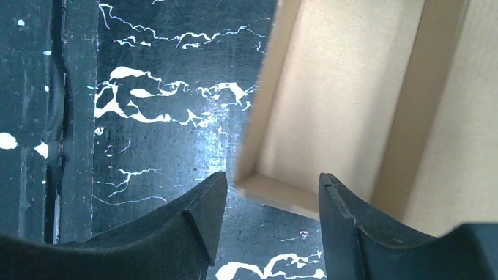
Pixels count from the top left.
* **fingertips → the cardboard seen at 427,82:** 11.7 cm
